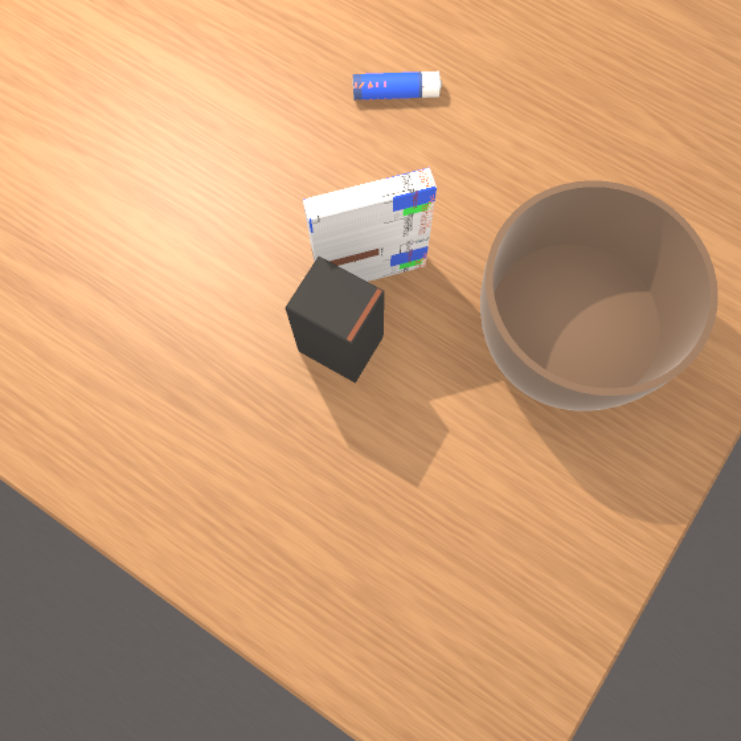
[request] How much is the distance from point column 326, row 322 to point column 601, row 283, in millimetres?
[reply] approximately 161 millimeters
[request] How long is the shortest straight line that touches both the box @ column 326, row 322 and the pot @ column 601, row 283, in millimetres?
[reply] approximately 47 millimeters
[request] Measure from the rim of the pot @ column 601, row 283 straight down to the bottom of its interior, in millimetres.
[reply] approximately 53 millimeters
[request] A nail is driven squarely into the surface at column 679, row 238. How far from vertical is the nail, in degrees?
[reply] approximately 89 degrees
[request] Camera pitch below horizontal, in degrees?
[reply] approximately 74 degrees
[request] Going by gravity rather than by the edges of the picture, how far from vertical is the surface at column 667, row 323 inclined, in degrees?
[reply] approximately 12 degrees
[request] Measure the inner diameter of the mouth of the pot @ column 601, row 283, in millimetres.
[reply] approximately 101 millimeters
